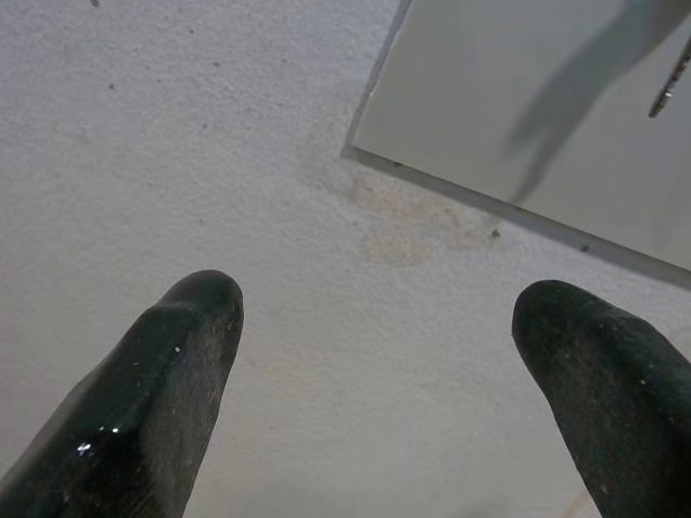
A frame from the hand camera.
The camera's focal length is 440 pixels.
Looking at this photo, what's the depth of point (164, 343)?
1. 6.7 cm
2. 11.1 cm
1
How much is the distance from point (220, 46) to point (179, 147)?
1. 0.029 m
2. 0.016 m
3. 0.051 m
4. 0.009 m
3
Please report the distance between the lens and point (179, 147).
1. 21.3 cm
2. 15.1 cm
1
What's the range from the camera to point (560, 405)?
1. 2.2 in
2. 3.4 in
2
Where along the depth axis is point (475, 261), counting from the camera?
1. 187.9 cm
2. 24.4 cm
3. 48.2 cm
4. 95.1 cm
2
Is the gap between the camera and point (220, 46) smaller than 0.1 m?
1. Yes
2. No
2
